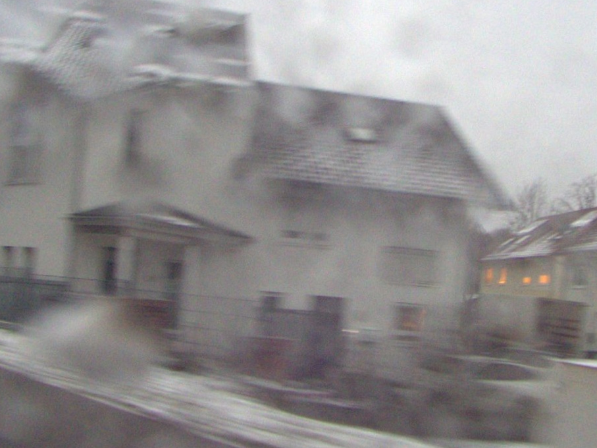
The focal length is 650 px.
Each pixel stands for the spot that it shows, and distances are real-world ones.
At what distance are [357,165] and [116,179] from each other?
275 inches

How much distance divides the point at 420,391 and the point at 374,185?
12.8m

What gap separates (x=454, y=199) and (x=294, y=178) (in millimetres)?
4694

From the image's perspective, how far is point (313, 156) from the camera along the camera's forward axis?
19.9m

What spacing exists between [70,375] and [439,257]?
13933 millimetres

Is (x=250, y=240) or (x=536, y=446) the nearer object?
(x=536, y=446)

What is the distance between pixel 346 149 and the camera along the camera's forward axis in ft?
68.3

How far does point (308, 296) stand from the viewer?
19.0 m

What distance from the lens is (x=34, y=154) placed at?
731 inches

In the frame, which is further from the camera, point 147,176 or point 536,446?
point 147,176

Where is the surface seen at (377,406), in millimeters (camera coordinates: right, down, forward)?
(851, 1884, 6800)

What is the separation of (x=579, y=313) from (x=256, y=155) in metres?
20.2

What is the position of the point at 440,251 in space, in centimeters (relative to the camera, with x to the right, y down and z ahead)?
(434, 81, 1973)

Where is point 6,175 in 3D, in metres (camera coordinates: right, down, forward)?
(-8.24, -1.28, 18.98)

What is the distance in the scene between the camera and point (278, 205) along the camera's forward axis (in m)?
19.1

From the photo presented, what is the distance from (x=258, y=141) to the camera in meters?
20.0

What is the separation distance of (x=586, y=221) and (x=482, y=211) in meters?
31.9

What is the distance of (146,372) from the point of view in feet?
27.2

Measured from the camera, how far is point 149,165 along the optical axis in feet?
60.9

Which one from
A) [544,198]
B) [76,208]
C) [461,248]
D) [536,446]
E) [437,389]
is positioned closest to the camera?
[437,389]

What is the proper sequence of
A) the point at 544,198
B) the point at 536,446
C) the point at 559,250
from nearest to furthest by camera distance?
the point at 536,446
the point at 559,250
the point at 544,198

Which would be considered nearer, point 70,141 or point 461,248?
point 70,141

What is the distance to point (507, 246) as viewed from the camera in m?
54.6
